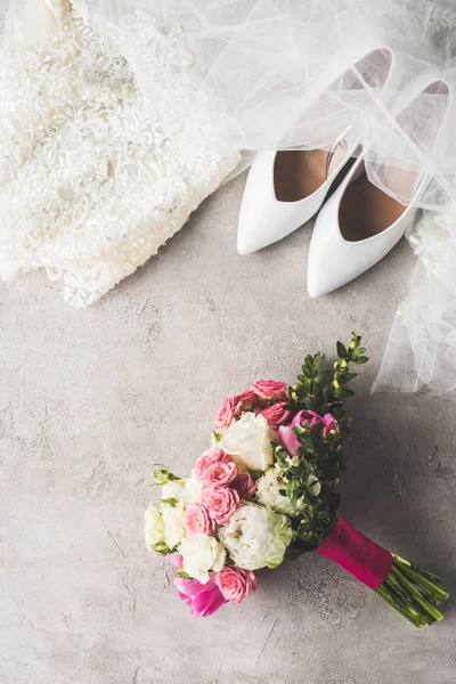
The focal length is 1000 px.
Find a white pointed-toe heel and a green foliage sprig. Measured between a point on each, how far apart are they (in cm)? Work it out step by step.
White pointed-toe heel: at (363, 220), depth ≈ 106.9 cm
Green foliage sprig: at (317, 447), depth ≈ 94.5 cm
Offset across the image ≈ 23.6 cm
Depth offset = 106.9 - 94.5 = 12.4 cm
Straight-line distance = sqrt(offset across the image^2 + depth offset^2) = sqrt(23.6^2 + 12.4^2) = 26.7 cm
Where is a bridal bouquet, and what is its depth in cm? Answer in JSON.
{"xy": [277, 497], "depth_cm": 94.2}
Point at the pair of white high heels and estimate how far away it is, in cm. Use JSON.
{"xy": [353, 197], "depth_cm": 106.7}
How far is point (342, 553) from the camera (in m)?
0.99
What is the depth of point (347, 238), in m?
1.07
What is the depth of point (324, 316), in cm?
110.2
